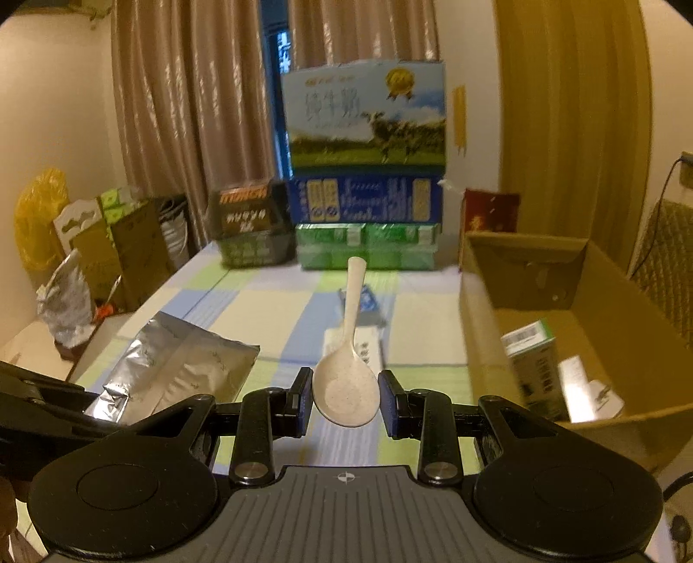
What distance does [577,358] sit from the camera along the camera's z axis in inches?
10.69

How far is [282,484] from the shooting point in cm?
5.4

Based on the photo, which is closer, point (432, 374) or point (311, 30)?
point (432, 374)

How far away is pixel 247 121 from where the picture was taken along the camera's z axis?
1396 millimetres

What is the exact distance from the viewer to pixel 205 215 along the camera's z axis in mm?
1624

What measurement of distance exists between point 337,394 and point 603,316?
0.432 metres

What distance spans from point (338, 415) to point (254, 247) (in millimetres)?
577

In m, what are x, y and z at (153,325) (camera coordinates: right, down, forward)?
(-0.132, 0.017, 0.195)

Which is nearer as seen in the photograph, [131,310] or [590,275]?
[590,275]

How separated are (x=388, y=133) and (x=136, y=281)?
1.168 metres

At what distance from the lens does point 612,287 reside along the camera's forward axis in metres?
0.328

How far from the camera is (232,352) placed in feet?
0.731

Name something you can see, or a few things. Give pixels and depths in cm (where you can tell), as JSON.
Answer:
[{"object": "green-and-white carton", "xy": [530, 359], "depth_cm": 24.5}, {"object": "white spoon", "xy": [346, 381], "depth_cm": 13.0}, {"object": "box", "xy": [481, 312]}]

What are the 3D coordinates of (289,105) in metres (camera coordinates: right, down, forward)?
(-0.096, -0.335, 0.482)

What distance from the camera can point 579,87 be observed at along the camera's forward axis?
502mm

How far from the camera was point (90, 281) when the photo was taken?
40.50 inches

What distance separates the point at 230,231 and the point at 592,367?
0.674 m

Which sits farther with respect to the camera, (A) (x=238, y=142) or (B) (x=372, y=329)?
(A) (x=238, y=142)
